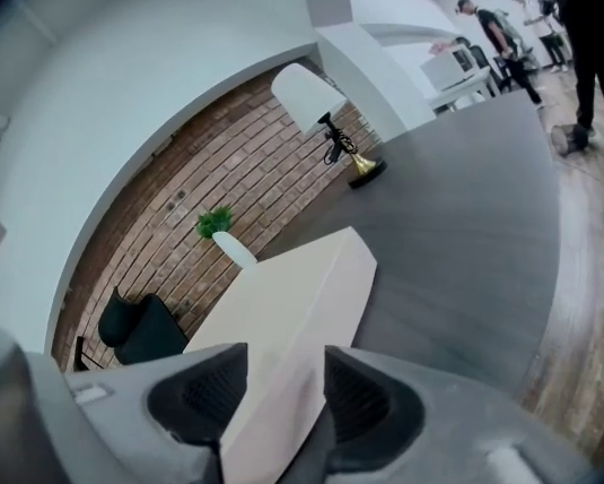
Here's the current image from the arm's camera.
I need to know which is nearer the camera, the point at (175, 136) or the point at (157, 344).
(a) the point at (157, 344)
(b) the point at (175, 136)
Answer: (a)
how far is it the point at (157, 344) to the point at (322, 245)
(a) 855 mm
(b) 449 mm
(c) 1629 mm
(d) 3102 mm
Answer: (a)
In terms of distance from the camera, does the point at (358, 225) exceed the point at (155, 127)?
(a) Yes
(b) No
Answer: (b)
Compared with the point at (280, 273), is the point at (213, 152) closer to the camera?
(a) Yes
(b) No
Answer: (b)
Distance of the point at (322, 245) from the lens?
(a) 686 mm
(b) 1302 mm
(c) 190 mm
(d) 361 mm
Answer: (c)
